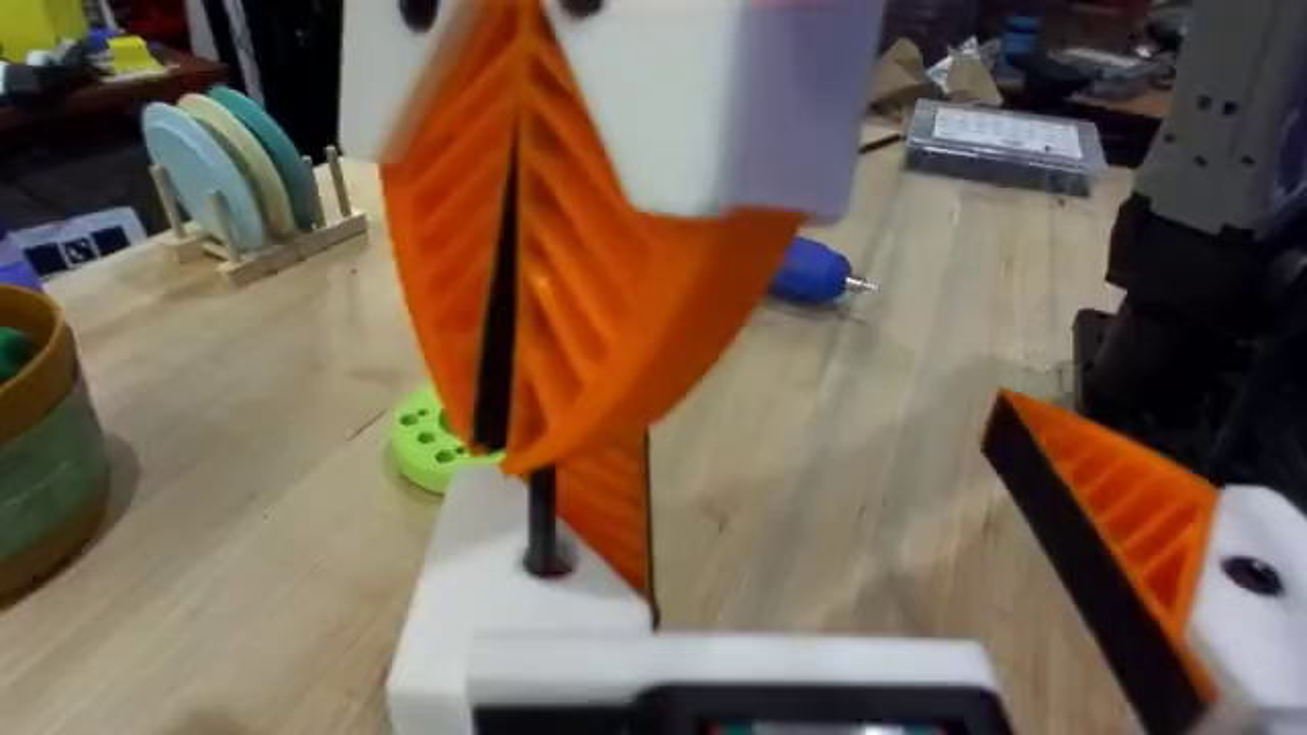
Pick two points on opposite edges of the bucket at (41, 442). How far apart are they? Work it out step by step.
Real size ≈ 12.0 cm
Edge pixels: (56, 305), (56, 570)
Size in the image = 570 - 305 = 265 px
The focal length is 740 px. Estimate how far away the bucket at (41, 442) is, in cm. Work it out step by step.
Distance from the camera = focal length · real size / size in the image = 740 · 12.0 / 265 = 33.5 cm
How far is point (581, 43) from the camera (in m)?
0.109
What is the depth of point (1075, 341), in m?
0.512
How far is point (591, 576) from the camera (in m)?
0.111
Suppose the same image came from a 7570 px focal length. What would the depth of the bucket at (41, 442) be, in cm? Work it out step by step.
Distance from the camera = focal length · real size / size in the image = 7570 · 12.0 / 265 = 342.8 cm
